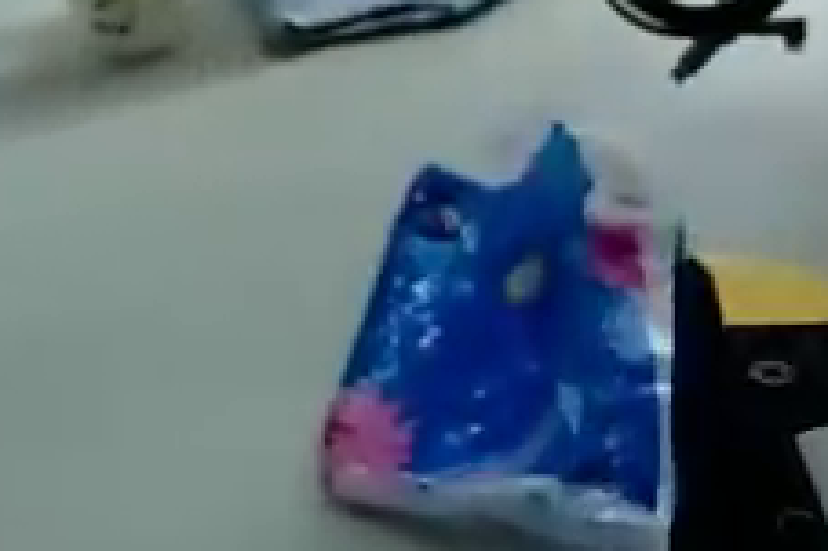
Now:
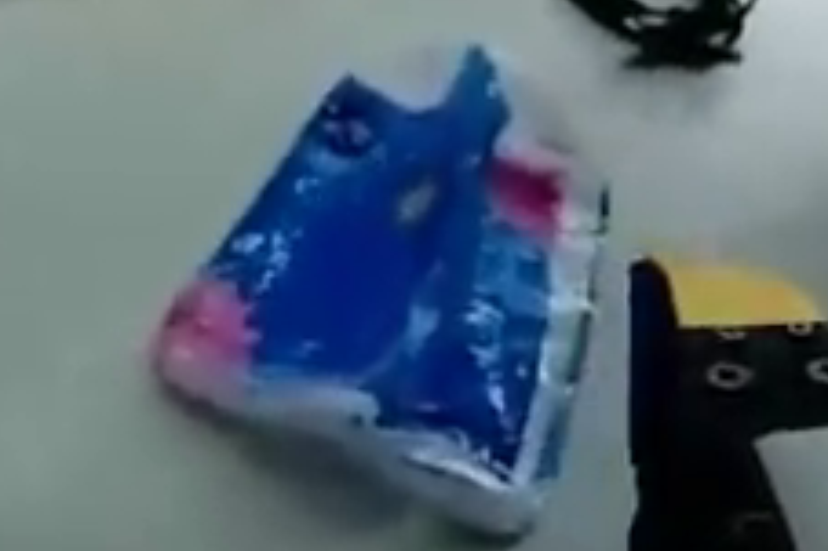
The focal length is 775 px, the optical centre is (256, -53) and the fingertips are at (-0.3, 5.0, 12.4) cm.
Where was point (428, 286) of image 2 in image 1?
[567, 365]
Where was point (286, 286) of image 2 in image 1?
[421, 381]
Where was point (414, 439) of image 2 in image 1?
[588, 503]
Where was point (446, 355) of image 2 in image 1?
[585, 419]
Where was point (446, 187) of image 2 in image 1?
[554, 265]
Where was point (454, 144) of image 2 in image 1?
[551, 221]
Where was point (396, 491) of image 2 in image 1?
[571, 549]
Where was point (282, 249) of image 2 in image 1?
[409, 347]
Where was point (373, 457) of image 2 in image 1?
[553, 527]
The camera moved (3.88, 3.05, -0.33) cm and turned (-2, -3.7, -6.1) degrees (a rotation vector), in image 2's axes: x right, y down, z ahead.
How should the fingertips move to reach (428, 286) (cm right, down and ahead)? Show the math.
Match in image 1: (567, 365)
Lens distortion: too large to triangulate
Estimated depth: about 18.4 cm
Right of the camera: about 4.5 cm
Down from the camera: about 8.8 cm
From the fingertips = (right, down, depth) - fingertips = (4.5, 8.8, 18.4) - (-0.3, 5.0, 12.4) = (4.8, 3.8, 6.0) cm
Between the fingers? no
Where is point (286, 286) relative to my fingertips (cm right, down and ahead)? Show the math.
Match in image 1: (421, 381)
Lens distortion: too large to triangulate
Estimated depth: about 19.7 cm
Right of the camera: about 0.8 cm
Down from the camera: about 9.2 cm
From the fingertips = (right, down, depth) - fingertips = (0.8, 9.2, 19.7) - (-0.3, 5.0, 12.4) = (1.1, 4.2, 7.3) cm
Between the fingers? no
